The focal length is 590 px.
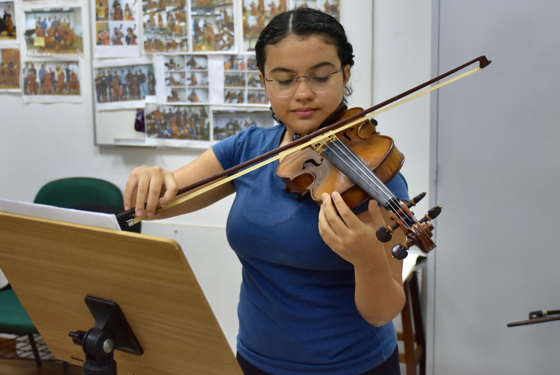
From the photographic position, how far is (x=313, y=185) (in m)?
1.16

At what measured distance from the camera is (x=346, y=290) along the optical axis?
115cm

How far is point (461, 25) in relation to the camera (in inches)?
72.9

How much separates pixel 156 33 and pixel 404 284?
4.80 feet

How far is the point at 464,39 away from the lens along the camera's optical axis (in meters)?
1.85

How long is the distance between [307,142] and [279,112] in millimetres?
81

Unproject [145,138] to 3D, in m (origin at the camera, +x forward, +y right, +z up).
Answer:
(2.64, -0.60, 0.22)

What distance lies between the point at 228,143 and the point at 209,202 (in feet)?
0.51

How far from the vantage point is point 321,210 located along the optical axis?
38.3 inches

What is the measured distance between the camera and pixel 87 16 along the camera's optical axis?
8.61ft

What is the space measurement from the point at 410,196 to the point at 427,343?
60 centimetres

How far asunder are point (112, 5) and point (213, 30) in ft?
1.58

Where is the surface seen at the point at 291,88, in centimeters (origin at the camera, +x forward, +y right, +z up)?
(113, 2, 19)

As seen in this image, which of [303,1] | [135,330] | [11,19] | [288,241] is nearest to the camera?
[135,330]

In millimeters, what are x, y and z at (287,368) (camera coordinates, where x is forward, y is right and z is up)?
(1151, 15, -349)

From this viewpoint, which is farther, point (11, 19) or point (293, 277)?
point (11, 19)

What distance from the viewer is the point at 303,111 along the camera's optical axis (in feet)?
3.72

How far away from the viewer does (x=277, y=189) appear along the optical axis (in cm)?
120

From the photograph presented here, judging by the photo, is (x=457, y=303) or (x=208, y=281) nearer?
(x=457, y=303)

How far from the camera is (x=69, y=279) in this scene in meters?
0.89

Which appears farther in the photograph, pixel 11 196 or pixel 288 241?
pixel 11 196

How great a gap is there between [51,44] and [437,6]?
1.76 metres

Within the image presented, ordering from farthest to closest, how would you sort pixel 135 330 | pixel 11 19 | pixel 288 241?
pixel 11 19 > pixel 288 241 > pixel 135 330
